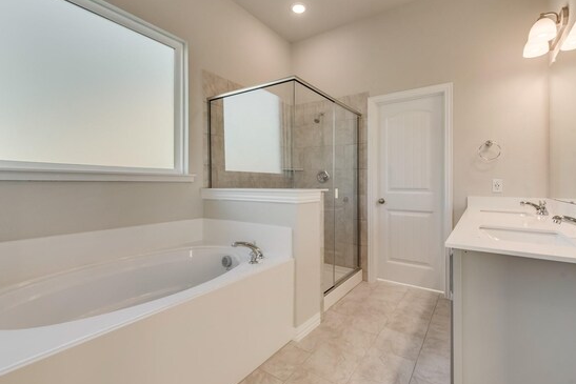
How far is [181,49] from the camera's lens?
7.25 ft

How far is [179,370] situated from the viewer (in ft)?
3.80

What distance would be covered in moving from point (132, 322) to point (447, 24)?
3146mm

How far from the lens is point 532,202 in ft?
6.28

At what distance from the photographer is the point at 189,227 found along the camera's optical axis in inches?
89.7

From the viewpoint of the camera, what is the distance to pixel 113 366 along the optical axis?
971 millimetres

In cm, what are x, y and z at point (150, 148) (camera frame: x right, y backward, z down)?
(-106, -211, -34)

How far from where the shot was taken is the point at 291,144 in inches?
96.8

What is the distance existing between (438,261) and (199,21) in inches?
121

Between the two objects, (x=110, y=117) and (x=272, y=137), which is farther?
(x=272, y=137)

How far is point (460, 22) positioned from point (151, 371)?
3.26m

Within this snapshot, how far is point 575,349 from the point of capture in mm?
910

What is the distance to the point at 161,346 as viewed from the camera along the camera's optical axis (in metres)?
1.10

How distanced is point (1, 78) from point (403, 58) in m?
2.97

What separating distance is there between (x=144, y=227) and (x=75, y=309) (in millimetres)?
600

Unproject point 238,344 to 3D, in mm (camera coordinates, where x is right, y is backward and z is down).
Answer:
(-250, -1409, 792)

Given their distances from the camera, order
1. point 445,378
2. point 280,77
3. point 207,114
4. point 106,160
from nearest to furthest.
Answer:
1. point 445,378
2. point 106,160
3. point 207,114
4. point 280,77

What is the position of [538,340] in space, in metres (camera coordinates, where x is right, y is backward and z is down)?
(0.97, -0.97, 0.57)

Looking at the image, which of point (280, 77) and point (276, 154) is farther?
point (280, 77)

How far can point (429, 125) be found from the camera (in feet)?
7.99

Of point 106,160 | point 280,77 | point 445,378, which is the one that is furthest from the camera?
point 280,77

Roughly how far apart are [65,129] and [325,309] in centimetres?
221

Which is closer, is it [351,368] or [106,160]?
[351,368]
